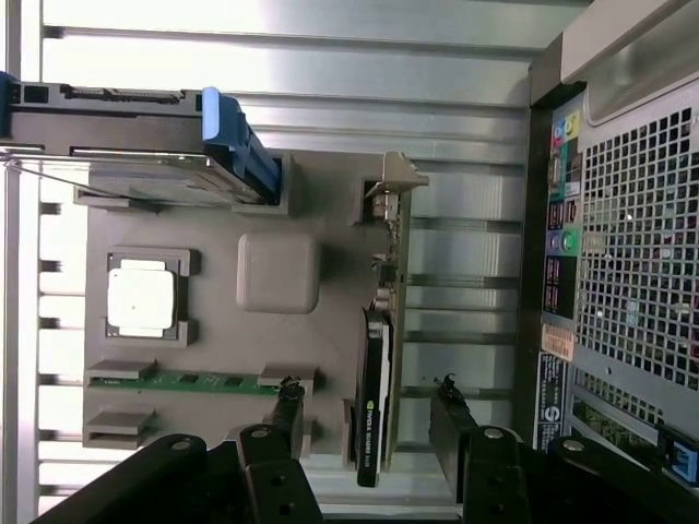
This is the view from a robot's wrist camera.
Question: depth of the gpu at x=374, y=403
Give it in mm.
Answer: 221 mm, roughly.

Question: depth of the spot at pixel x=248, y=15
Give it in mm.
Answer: 293 mm, roughly.

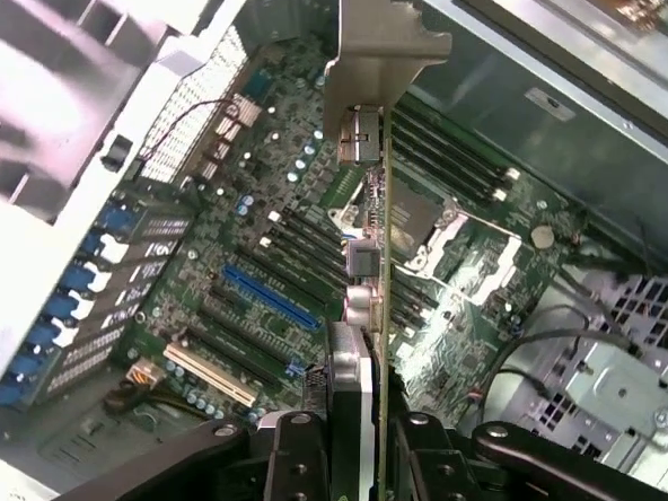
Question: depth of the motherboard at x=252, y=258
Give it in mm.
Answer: 365 mm, roughly.

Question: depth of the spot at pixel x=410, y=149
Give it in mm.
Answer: 371 mm, roughly.

